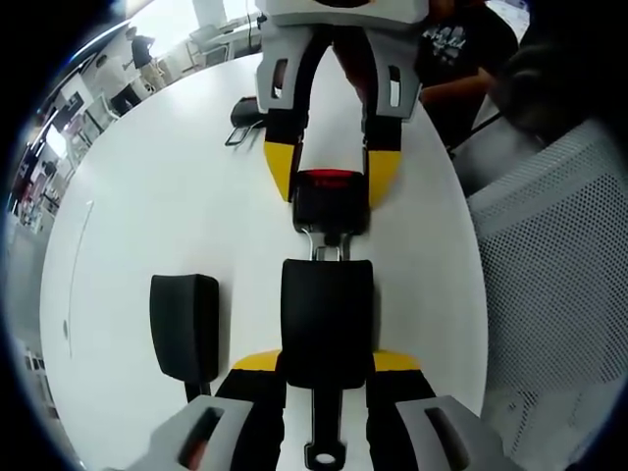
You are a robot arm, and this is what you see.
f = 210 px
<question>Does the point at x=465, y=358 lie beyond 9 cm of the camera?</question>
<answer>Yes.</answer>
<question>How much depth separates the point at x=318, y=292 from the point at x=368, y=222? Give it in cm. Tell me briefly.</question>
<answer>The difference in camera distance, the point at x=368, y=222 minus the point at x=318, y=292, is 4.7 cm.</answer>
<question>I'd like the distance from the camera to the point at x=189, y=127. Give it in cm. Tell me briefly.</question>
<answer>From the lens, the point at x=189, y=127 is about 21.3 cm away.</answer>
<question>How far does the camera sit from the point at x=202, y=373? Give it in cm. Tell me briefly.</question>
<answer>Measured from the camera, the point at x=202, y=373 is 10.0 cm away.</answer>
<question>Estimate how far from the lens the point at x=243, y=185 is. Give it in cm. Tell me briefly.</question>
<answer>Measured from the camera, the point at x=243, y=185 is 16.8 cm away.</answer>
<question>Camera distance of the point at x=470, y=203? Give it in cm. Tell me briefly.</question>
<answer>In camera coordinates, the point at x=470, y=203 has a depth of 16.6 cm.</answer>
